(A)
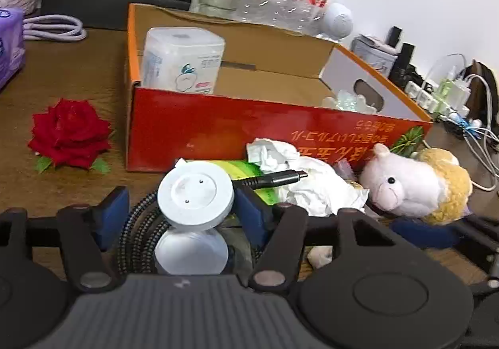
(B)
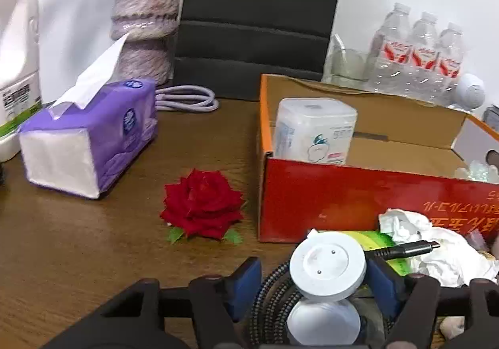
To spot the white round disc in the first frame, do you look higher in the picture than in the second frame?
yes
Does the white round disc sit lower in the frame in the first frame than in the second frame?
no
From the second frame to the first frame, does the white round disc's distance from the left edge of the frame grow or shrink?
shrink
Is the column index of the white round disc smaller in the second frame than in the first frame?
no
